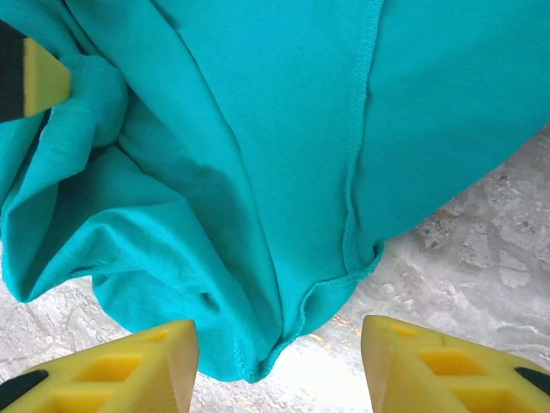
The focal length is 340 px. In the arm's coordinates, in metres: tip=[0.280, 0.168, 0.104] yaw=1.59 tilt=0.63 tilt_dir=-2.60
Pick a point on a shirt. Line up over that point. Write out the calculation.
Shirt: at (284, 130)
Spot straight below the gripper: (326, 296)
Error right in the image ≈ -0.018 m
Error up in the image ≈ 0.080 m
Image right, in the arm's axes = (cos(yaw), sin(yaw)) = (cos(1.59), sin(1.59)) = (-0.019, 1.000)
Image up, in the arm's axes = (-sin(yaw), cos(yaw)) = (-1.000, -0.019)
Move = error right · image right + error up · image up = -0.018 · (-0.019, 1.000) + 0.080 · (-1.000, -0.019) = (-0.080, -0.020) m
Target = tip + move = (0.280, 0.168) + (-0.080, -0.020) = (0.200, 0.148) m
Distance to move = √((-0.080)² + (-0.020)²) = 0.082 m
Lined up before the move (within 0.02 m)? 0.082 ≥ 0.02, so no
